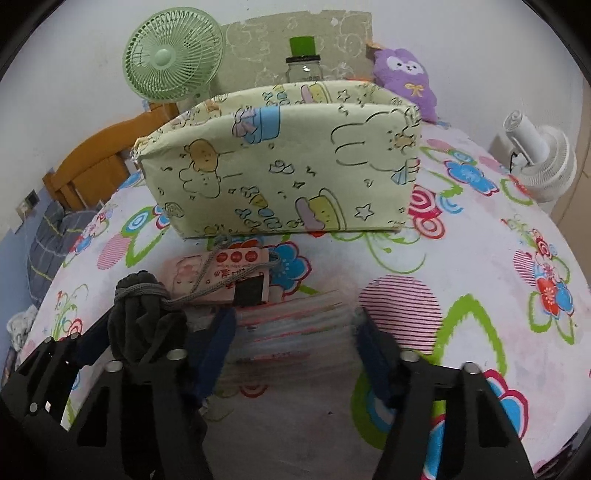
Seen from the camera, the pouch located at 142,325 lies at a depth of 105 millimetres.
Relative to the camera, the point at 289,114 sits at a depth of 104 millimetres.
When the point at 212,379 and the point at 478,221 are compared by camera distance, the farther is the point at 478,221.
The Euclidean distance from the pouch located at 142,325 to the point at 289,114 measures 142 millimetres.
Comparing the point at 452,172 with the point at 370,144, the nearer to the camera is the point at 370,144.
